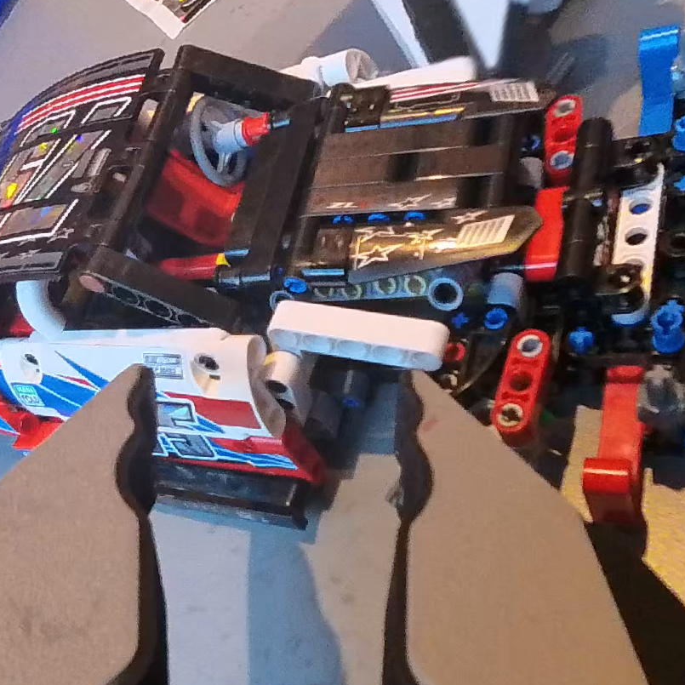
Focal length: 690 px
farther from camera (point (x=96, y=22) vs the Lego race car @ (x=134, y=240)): Point (x=96, y=22).
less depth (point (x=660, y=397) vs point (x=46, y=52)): Point (x=660, y=397).
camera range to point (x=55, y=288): 18.0 cm.
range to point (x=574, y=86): 22.2 cm.
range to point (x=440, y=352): 14.6 cm.
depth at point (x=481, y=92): 16.4 cm.
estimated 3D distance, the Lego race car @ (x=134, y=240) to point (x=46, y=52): 31.1 cm.
